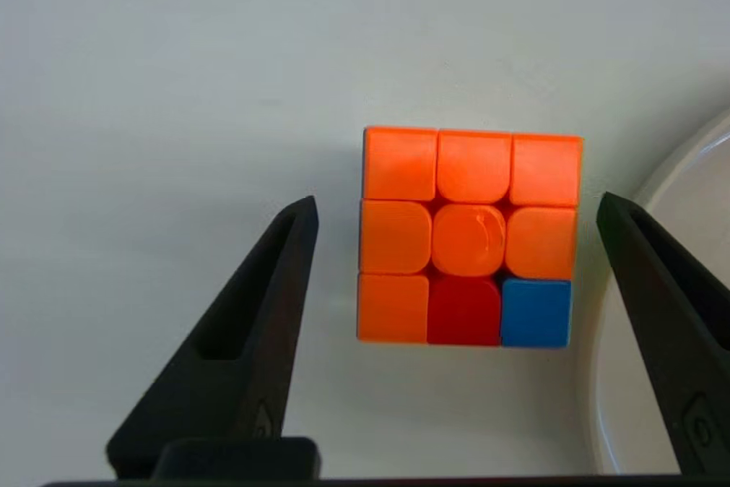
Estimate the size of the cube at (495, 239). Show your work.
Real size ≈ 5.7 cm
Endpoints: (359, 233), (575, 243)
Apparent size = √((575 - 359)² + (243 - 233)²) = 216 px
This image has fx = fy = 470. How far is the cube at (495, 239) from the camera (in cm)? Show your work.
Depth = focal length × real size / apparent size = 470 × 5.7 / 216 = 12.4 cm
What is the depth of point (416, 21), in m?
0.172
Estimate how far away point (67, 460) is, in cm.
17.5
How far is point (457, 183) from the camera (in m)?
0.120
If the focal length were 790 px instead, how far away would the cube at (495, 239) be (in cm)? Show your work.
Depth = focal length × real size / apparent size = 790 × 5.7 / 216 = 20.8 cm
